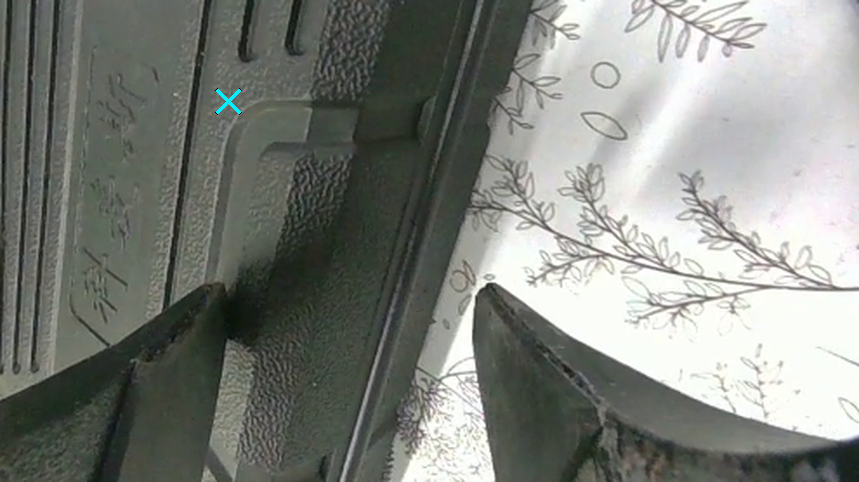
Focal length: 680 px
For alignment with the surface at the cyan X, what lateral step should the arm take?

Left: 2.4 centimeters

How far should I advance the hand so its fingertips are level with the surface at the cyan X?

2.3 centimeters

